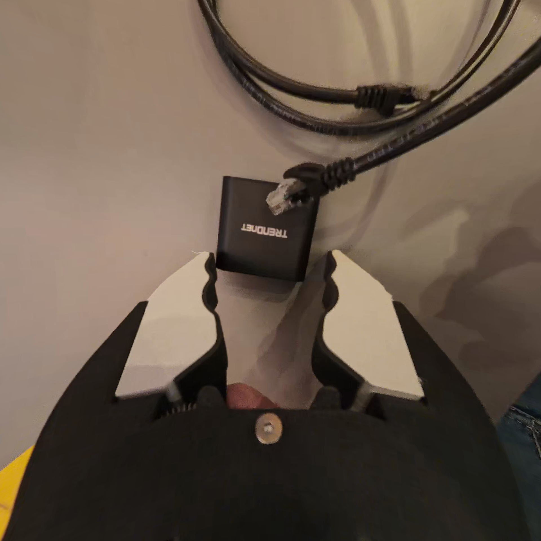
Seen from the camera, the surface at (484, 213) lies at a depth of 0.131 m.
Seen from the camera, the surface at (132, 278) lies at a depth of 0.156 m.
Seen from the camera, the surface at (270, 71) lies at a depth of 0.109 m.
